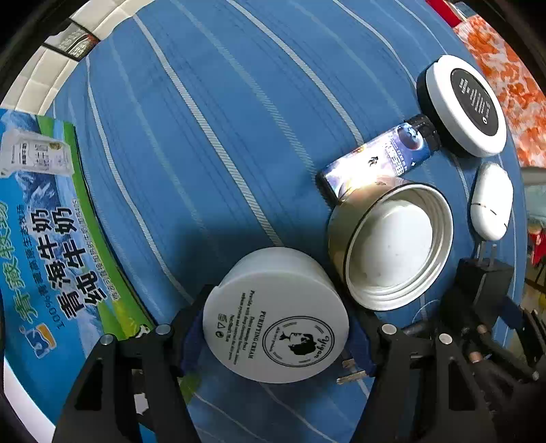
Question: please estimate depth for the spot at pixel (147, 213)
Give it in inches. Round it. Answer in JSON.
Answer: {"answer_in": 4}

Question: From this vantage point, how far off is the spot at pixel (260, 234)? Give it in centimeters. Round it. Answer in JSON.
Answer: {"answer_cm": 11}

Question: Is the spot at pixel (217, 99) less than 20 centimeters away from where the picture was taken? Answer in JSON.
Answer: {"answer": true}

